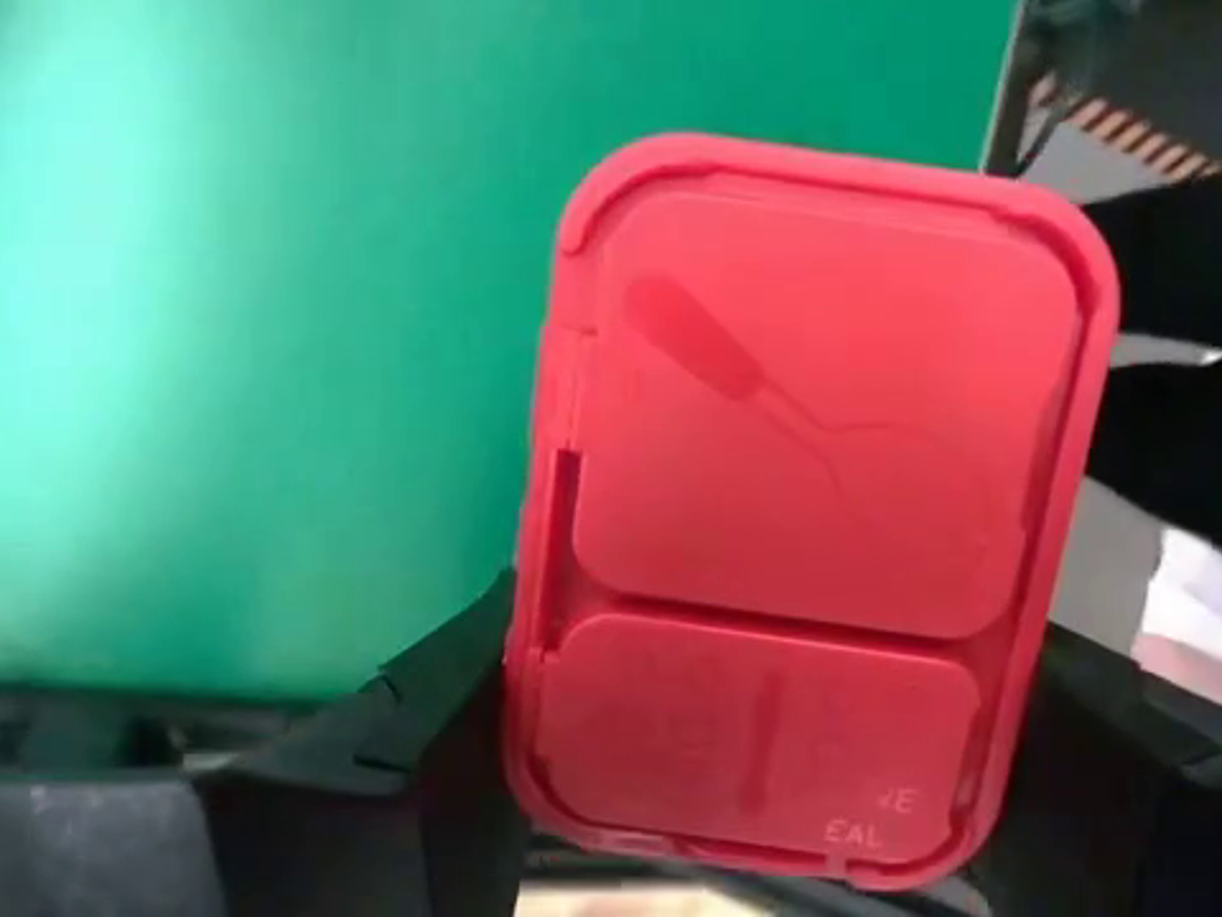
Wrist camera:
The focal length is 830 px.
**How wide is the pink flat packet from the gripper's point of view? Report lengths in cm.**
4.8 centimeters

